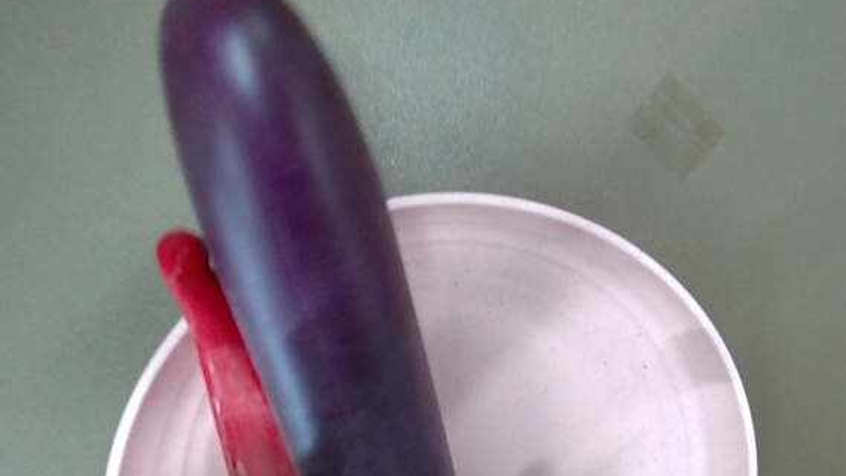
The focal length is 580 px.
1. left or right: which way does the small pale scrap go to reach the long glossy purple eggplant?
left
2. the move from the pink plate located at (x=586, y=377) to the long glossy purple eggplant located at (x=283, y=182) in camera left/right, up/down, forward/back? Answer in centimetres.
7.7 left, 5.2 up and 7.6 back
3. To get the pink plate located at (x=586, y=377) onto the small pale scrap, is the required image direction down or up?
up
4. Depth from the camera, the small pale scrap as reference: is the long glossy purple eggplant farther or closer?
closer
5. With the gripper fingers opening to 4 cm, is the small pale scrap narrow enough to fit between them?
yes
